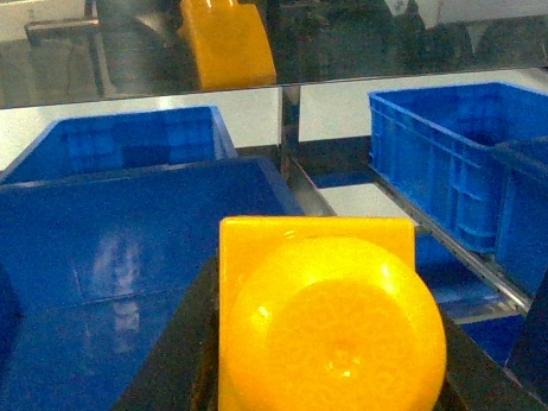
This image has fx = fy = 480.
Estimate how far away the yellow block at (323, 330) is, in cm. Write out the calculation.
Real span ≈ 3.0 cm
Opposite edges: (221, 330), (443, 330)
Apparent span = 443 − 221 = 222 px
Distance from the camera = focal length × real span / apparent span = 480 × 3.0 / 222 = 6.5 cm
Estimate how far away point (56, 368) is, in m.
0.512
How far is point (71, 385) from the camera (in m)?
0.491
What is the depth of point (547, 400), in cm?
28.9
